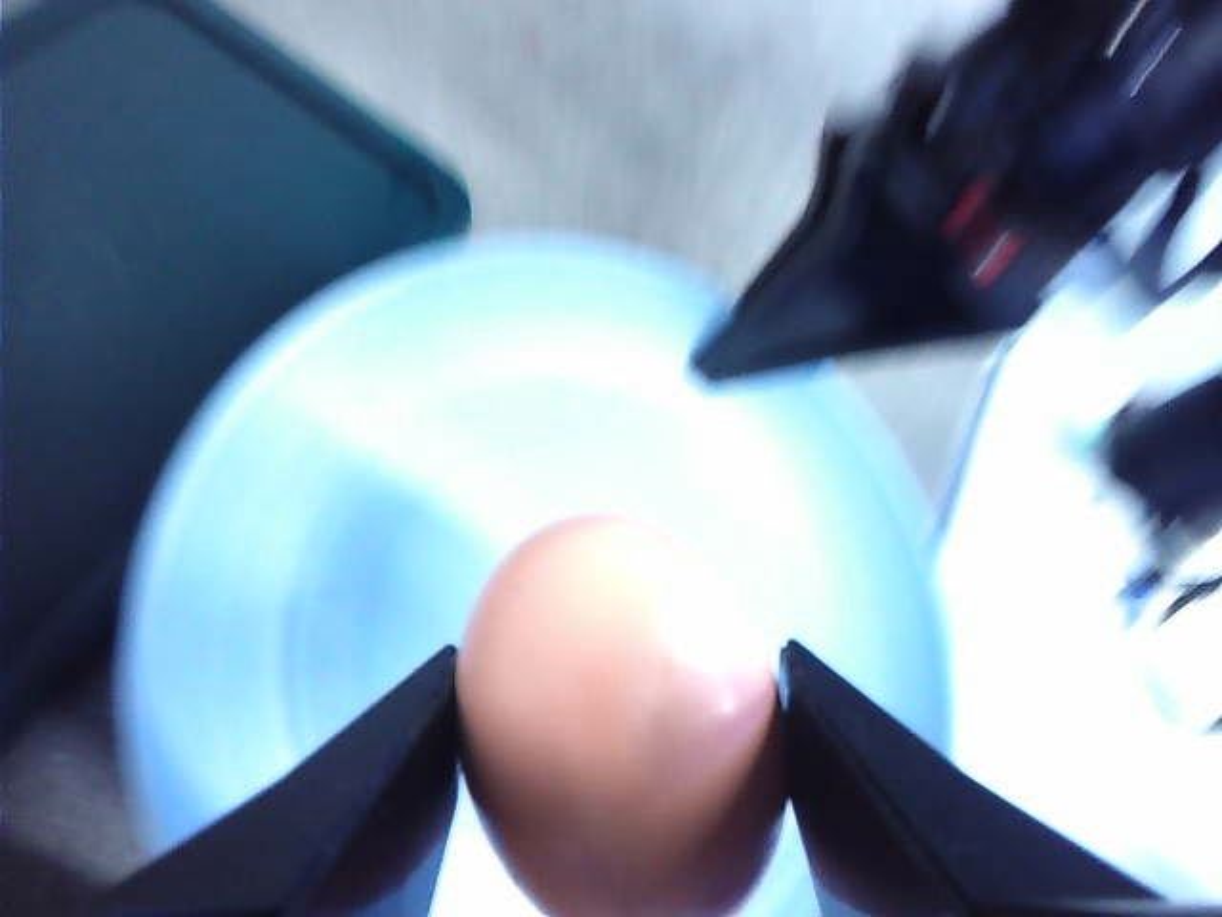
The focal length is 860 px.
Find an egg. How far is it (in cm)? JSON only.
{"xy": [621, 715], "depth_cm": 9.4}
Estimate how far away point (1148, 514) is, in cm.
38.1
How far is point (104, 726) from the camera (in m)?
0.223
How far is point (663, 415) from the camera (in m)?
0.250
